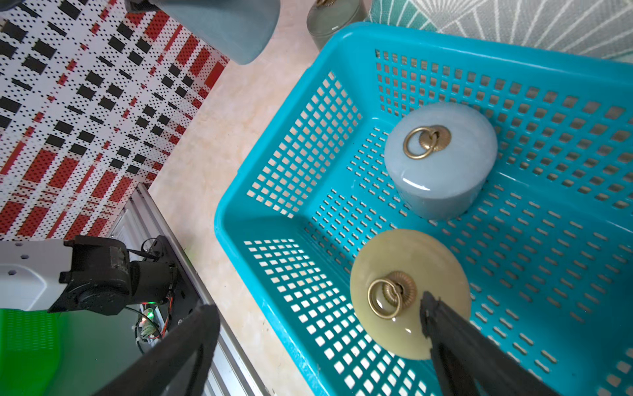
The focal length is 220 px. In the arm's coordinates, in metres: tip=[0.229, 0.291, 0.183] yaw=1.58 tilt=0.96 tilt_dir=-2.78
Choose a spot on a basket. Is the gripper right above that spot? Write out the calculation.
Basket: at (539, 242)
Going straight down, the gripper lands at: (367, 313)
Error right in the picture ≈ 0.138 m
Error up in the picture ≈ 0.053 m
Picture right, in the arm's axes = (cos(yaw), sin(yaw)) = (cos(1.58), sin(1.58)) = (-0.009, 1.000)
Picture up, in the arm's axes = (-sin(yaw), cos(yaw)) = (-1.000, -0.009)
Move = error right · picture right + error up · picture up = 0.138 · (-0.009, 1.000) + 0.053 · (-1.000, -0.009) = (-0.054, 0.138) m
New position = tip + move = (0.229, 0.291) + (-0.054, 0.138) = (0.175, 0.429) m
Length of the move = √((-0.054)² + 0.138²) = 0.148 m
Lined up (within 0.02 m)? 0.148 ≥ 0.02, so no
